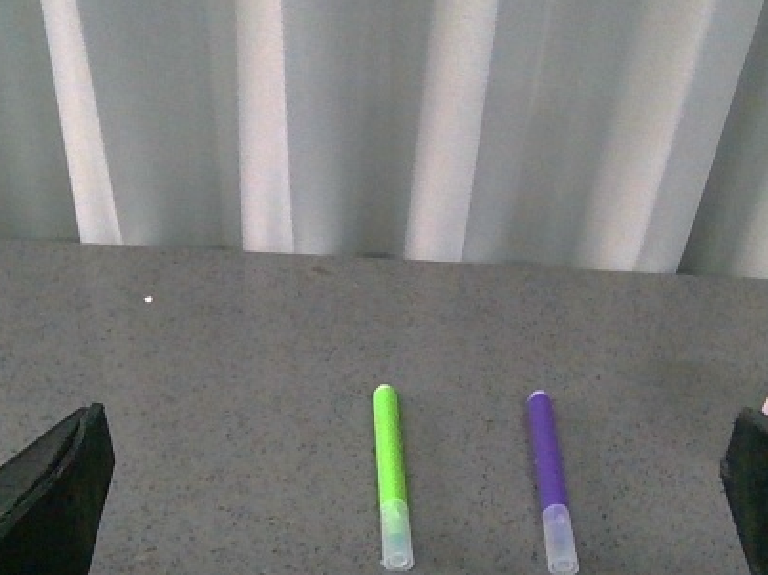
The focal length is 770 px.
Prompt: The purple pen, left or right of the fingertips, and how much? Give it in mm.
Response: right by 113 mm

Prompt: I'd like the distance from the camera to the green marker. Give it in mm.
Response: ~445 mm

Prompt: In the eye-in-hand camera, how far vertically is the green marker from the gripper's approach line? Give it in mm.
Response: down by 249 mm

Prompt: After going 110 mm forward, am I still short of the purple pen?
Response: yep

